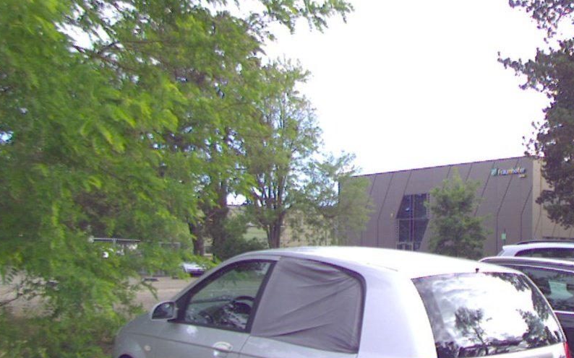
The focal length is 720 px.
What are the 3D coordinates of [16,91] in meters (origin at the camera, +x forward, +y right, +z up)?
(5.91, -2.02, 0.62)

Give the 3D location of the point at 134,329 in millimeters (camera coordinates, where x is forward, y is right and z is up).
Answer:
(5513, -1129, -1097)

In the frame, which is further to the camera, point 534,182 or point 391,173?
point 391,173

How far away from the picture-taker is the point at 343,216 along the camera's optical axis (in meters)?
48.4

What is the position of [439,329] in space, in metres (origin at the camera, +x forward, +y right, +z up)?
(3.37, 0.74, -0.70)

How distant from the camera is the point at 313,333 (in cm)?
396

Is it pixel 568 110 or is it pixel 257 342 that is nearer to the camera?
pixel 257 342

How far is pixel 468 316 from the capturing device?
188 inches

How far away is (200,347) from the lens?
15.5 feet

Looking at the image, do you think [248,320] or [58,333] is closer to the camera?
[248,320]

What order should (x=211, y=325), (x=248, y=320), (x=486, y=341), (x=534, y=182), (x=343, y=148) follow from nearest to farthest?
(x=486, y=341)
(x=248, y=320)
(x=211, y=325)
(x=343, y=148)
(x=534, y=182)

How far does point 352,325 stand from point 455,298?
1385mm

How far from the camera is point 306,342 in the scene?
12.9ft

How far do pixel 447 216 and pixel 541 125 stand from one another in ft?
85.1

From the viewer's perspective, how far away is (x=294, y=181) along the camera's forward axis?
169 feet

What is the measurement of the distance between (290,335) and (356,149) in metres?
43.4

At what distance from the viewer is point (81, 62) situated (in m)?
5.62

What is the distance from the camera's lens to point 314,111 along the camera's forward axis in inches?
1810

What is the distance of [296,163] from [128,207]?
39.9m

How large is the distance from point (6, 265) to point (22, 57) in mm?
1696

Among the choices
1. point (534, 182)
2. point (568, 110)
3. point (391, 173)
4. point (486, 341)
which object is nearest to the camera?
point (486, 341)

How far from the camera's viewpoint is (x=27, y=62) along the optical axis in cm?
533

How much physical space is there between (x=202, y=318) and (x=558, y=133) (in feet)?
64.5
